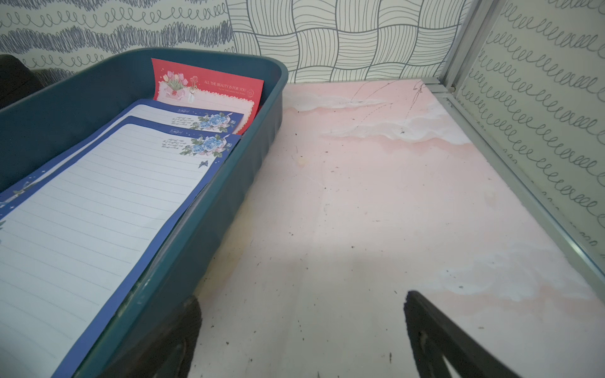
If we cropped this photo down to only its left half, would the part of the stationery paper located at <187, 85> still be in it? Yes
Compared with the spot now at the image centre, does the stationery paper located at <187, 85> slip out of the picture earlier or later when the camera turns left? Later
